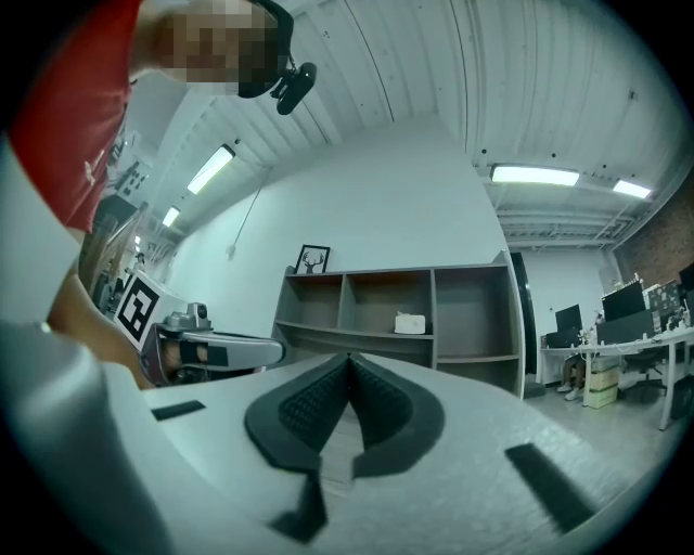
Relative to the camera, the point at (493, 219) sits at a depth of 57.9 centimetres.
Relative to the camera, the point at (317, 291) sits at a depth of 78.0 centimetres.
Relative to the camera, the point at (334, 144) sits at a depth of 136.9 centimetres.
Relative to the camera, the point at (225, 190) sits at a depth of 211.8 centimetres.
Relative to the camera, the point at (446, 338) sits at a depth of 50.6 centimetres.
Relative to the camera, the point at (215, 156) sits at a depth of 124.0 centimetres.
